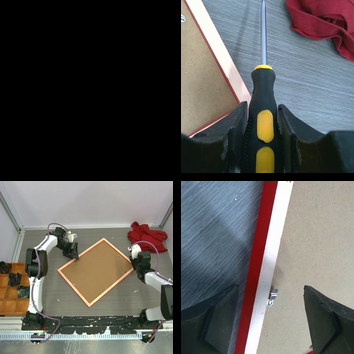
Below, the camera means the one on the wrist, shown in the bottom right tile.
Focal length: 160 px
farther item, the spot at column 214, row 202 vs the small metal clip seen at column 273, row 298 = small metal clip seen at column 273, row 298
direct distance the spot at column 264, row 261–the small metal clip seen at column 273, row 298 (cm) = 5.1
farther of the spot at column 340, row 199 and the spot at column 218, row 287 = spot at column 340, row 199
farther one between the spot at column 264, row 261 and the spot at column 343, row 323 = spot at column 264, row 261
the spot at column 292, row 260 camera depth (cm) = 16.6
